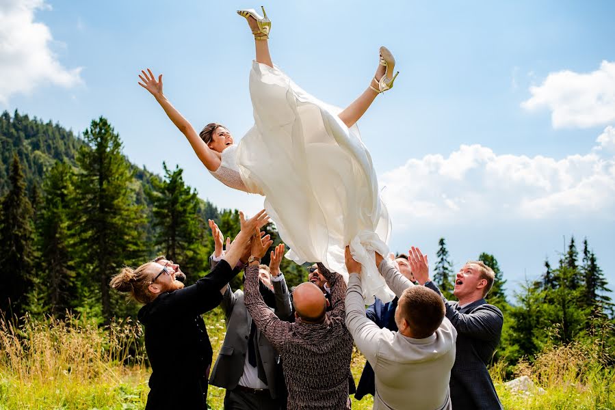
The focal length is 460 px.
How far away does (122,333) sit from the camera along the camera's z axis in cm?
627

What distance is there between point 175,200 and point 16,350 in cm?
2344

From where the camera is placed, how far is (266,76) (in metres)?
2.78

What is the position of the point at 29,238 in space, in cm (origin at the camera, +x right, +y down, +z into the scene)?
(-1676, 200, 2781)

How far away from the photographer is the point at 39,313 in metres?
26.3

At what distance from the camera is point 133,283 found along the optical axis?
10.1 feet

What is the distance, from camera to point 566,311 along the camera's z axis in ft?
48.0

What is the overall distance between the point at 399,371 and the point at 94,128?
2674 centimetres

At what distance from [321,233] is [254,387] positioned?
1538 mm

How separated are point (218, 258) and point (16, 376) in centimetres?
425

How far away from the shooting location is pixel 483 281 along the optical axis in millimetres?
3514

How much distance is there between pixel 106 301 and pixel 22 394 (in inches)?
860

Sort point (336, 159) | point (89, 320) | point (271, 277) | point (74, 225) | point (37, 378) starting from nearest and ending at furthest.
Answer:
point (336, 159) → point (271, 277) → point (37, 378) → point (89, 320) → point (74, 225)

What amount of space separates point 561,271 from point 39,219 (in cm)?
3128

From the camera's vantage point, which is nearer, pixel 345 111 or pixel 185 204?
pixel 345 111

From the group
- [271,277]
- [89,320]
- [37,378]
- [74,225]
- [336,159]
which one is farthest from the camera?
[74,225]

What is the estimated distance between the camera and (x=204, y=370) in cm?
321

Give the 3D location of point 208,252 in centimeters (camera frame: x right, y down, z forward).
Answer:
(-696, 334, 3241)

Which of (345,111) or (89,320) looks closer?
(345,111)

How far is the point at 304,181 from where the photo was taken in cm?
283

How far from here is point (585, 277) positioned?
2625 cm

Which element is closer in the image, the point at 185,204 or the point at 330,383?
the point at 330,383

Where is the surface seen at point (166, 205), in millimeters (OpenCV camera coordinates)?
(-8909, 22, 29203)
